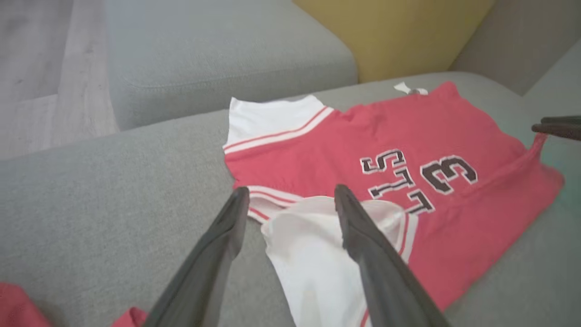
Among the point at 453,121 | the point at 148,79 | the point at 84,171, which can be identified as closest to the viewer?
the point at 84,171

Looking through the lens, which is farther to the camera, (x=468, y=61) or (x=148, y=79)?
(x=468, y=61)

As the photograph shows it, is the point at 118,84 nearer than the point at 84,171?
No

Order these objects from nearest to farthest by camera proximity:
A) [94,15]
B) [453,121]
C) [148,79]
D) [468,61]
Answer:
[453,121] → [148,79] → [468,61] → [94,15]

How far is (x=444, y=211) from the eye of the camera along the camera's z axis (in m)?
0.21

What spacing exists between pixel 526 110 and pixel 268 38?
22.52 inches

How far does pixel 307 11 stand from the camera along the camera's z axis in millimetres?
728

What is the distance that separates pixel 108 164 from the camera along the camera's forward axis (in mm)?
224

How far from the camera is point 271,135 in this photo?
255 mm

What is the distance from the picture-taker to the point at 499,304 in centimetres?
18.5

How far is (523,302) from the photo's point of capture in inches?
7.46

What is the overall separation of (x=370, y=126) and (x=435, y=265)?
0.585 feet

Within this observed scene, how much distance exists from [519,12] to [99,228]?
0.93 meters

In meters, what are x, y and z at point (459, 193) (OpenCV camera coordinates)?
(0.187, 0.023, 0.239)

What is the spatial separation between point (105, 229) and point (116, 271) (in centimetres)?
4.1

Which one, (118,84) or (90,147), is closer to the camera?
(90,147)

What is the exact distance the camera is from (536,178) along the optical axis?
27.3cm

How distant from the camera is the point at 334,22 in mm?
644

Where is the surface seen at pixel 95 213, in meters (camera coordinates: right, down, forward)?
(-0.171, 0.035, 0.188)

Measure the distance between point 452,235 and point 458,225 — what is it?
0.02m

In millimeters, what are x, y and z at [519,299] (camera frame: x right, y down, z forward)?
(212, 117, 190)

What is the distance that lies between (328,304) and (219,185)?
0.14 m

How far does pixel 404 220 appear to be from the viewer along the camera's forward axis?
19.0cm
